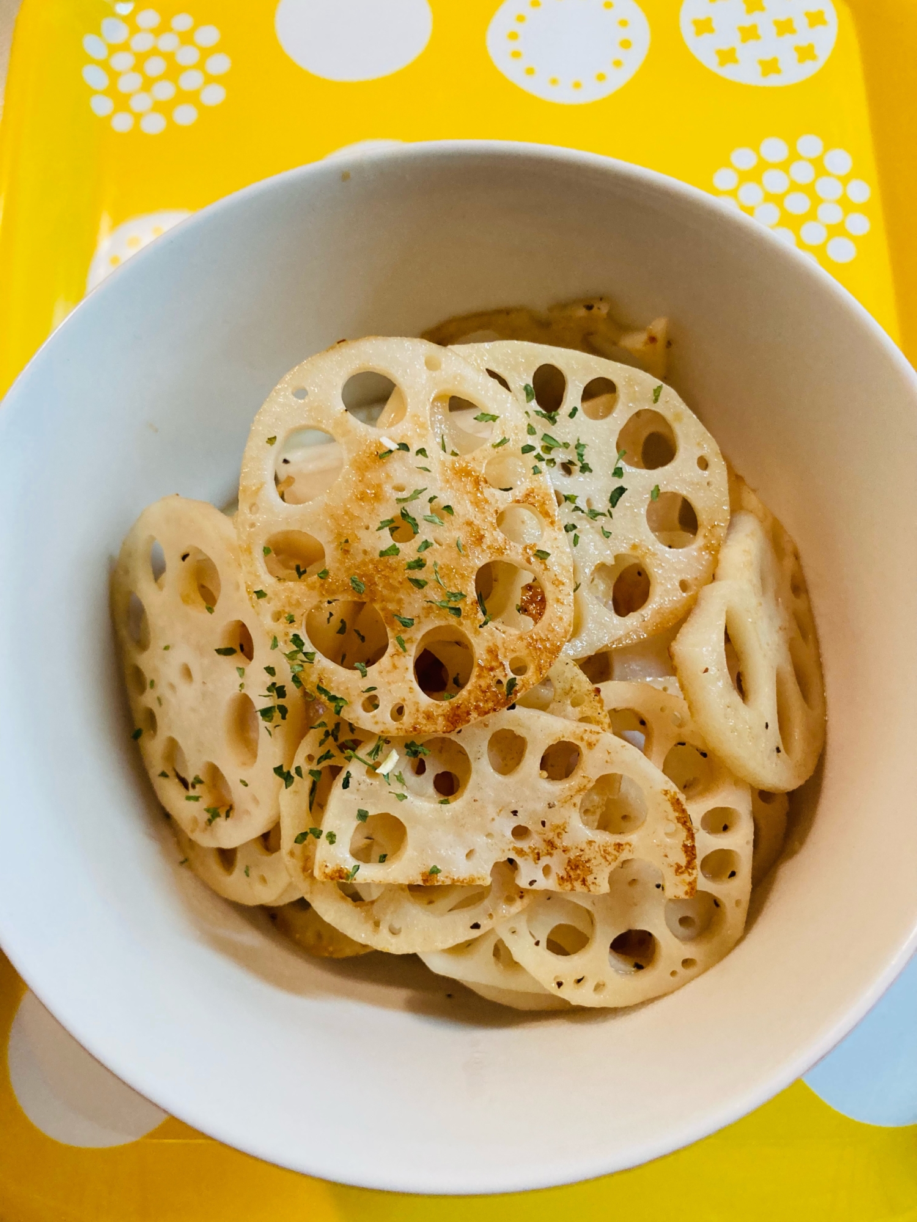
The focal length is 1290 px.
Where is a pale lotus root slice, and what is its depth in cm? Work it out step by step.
Position in the image: (405, 540)
Edge pixels: (338, 346), (467, 720)
Size in the image = sqrt((467 - 338)^2 + (720 - 346)^2) = 396 px
True size: about 6.3 cm
Depth = focal length * true size / size in the image = 1290 * 6.3 / 396 = 20.5 cm
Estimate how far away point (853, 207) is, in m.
0.276
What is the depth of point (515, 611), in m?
0.208
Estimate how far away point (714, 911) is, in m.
0.214
